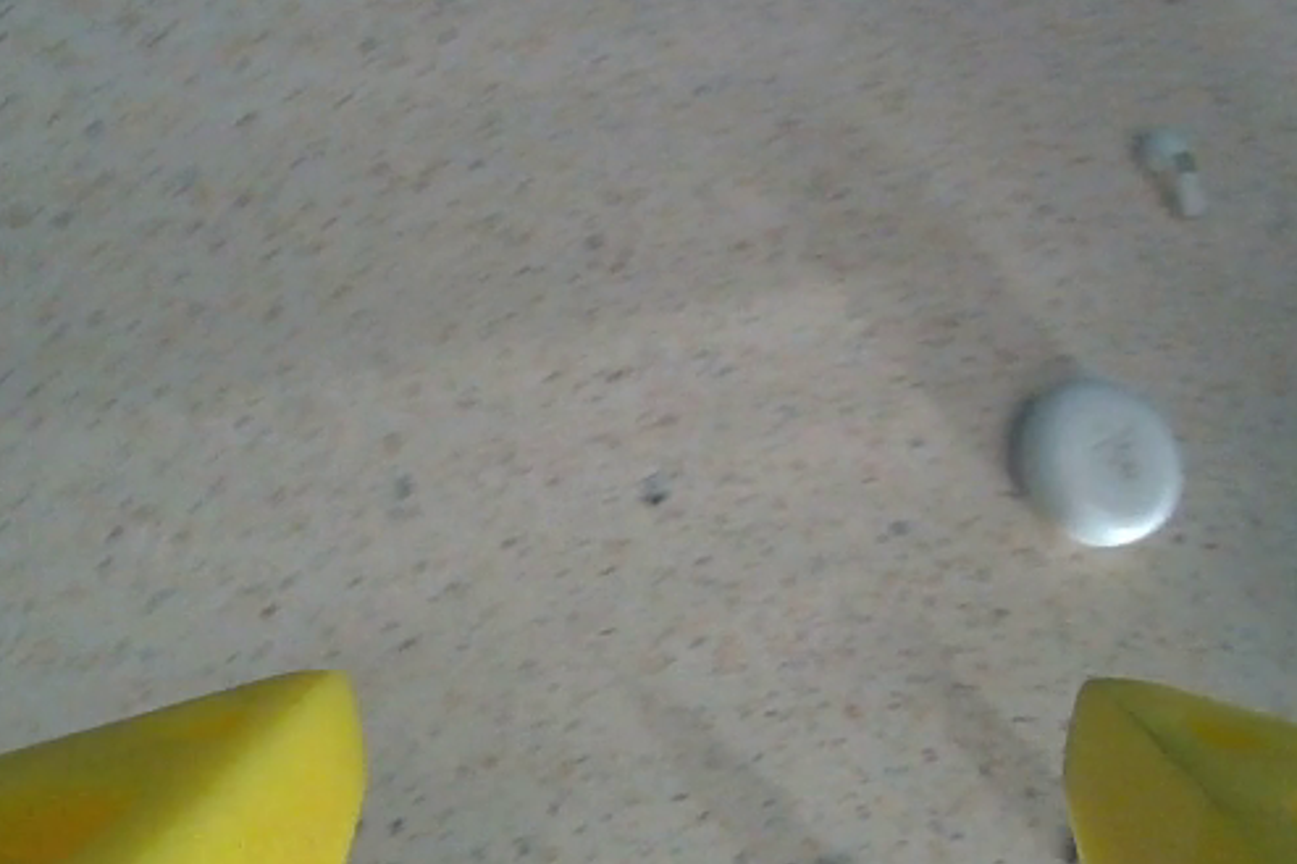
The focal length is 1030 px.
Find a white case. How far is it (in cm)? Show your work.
Position in the image: (1093, 463)
Edges: (1032, 397), (1162, 527)
Span in pixels = √((1162 − 1032)² + (527 − 397)²) = 184 px
Real span ≈ 5.2 cm
Distance from the camera = focal length × real span ÷ span in pixels = 1030 × 5.2 ÷ 184 = 29.1 cm
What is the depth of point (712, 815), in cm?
25.4
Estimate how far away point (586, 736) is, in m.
0.251
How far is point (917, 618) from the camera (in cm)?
28.5
